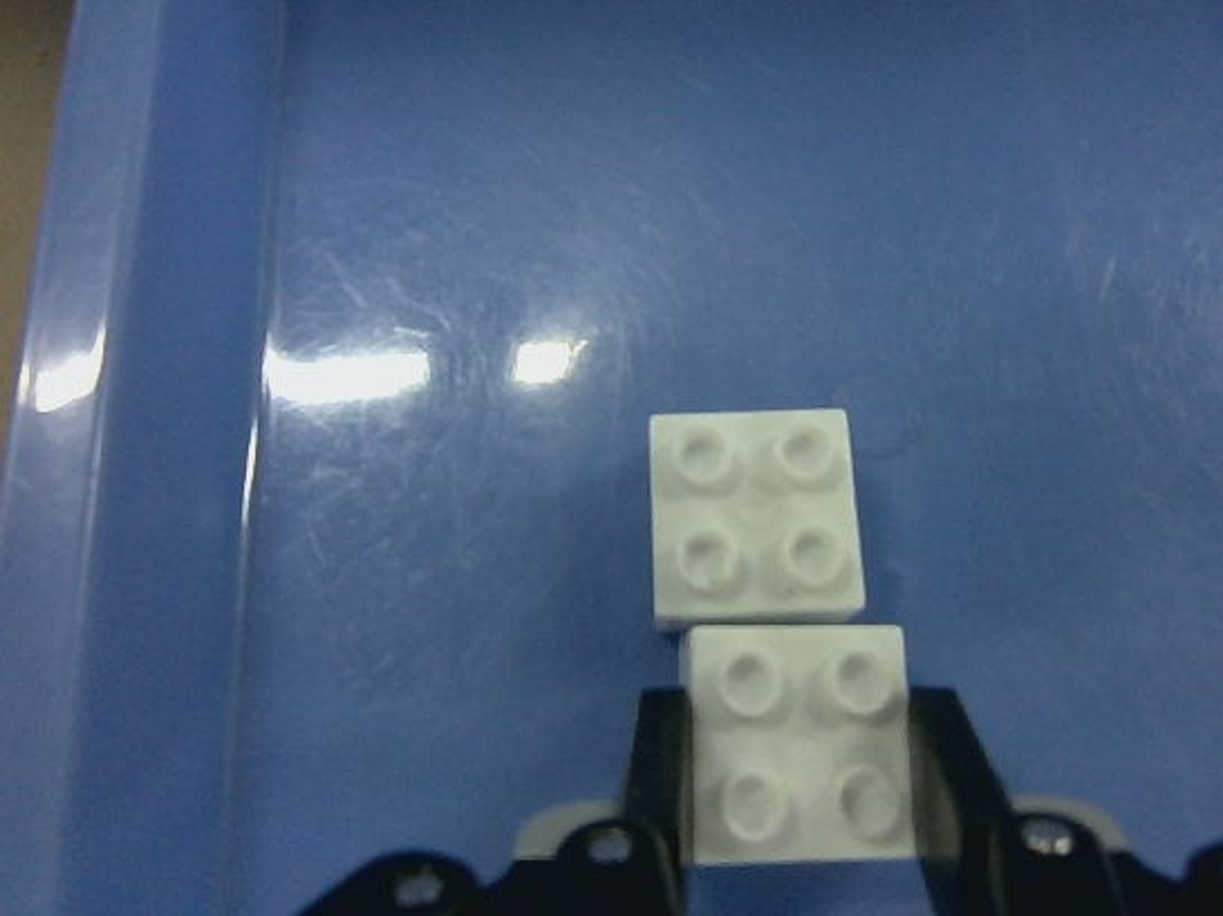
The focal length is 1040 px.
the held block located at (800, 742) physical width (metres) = 0.030
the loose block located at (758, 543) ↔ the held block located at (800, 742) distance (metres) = 0.029
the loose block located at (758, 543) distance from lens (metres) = 0.158
